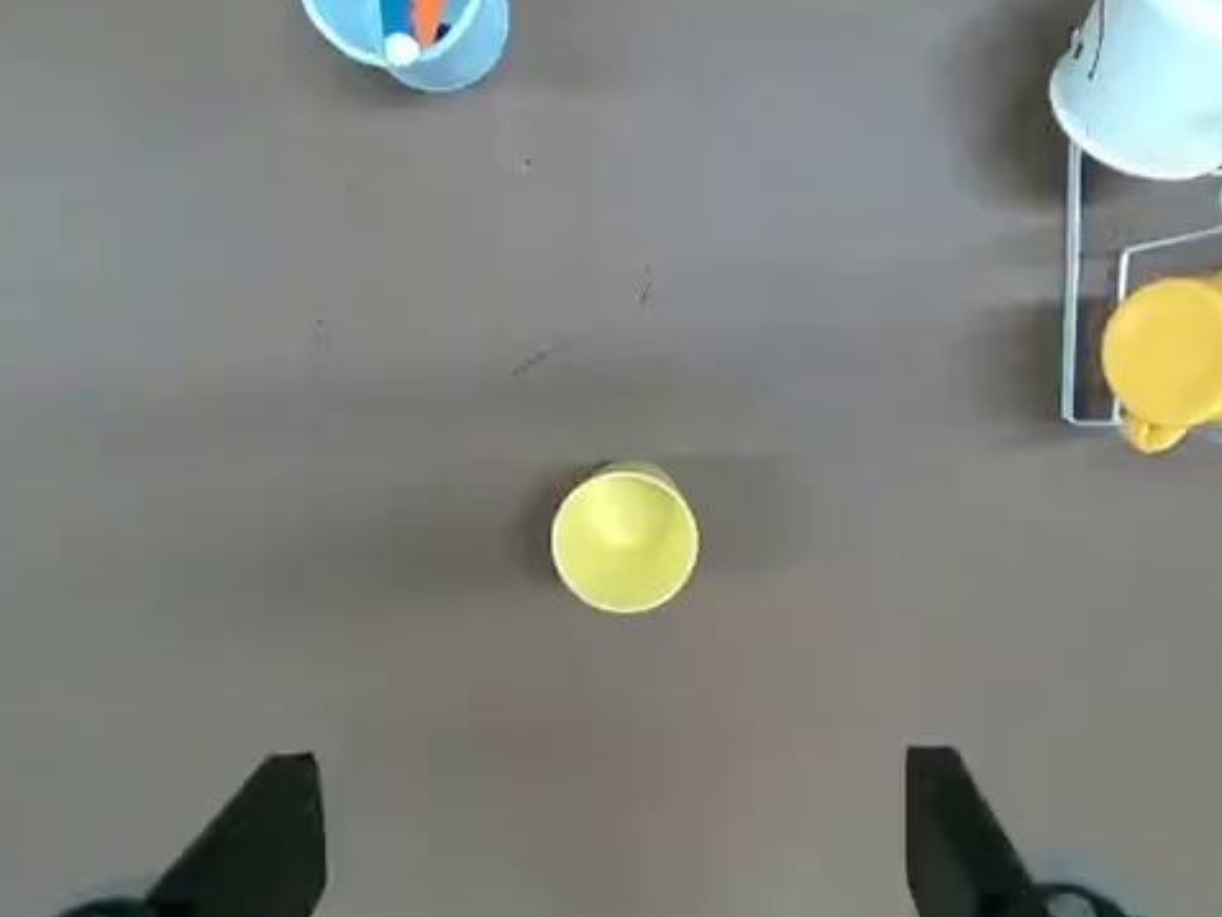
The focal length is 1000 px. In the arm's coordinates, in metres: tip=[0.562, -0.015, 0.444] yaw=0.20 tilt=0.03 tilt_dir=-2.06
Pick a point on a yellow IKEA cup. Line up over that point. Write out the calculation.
Yellow IKEA cup: at (623, 539)
Where the gripper would land: (680, 395)
Error right in the picture ≈ -0.032 m
Error up in the picture ≈ -0.076 m
Picture right, in the arm's axes = (cos(yaw), sin(yaw)) = (cos(0.20), sin(0.20)) = (0.980, 0.199)
Picture up, in the arm's axes = (-sin(yaw), cos(yaw)) = (-0.199, 0.980)
Move = error right × picture right + error up × picture up = -0.032 × (0.980, 0.199) + (-0.076) × (-0.199, 0.980) = (-0.016, -0.081) m
New position = tip + move = (0.562, -0.015) + (-0.016, -0.081) = (0.546, -0.096) m
Distance to move = √((-0.016)² + (-0.081)²) = 0.083 m
Already lined up (within 0.02 m)? 0.083 ≥ 0.02, so no
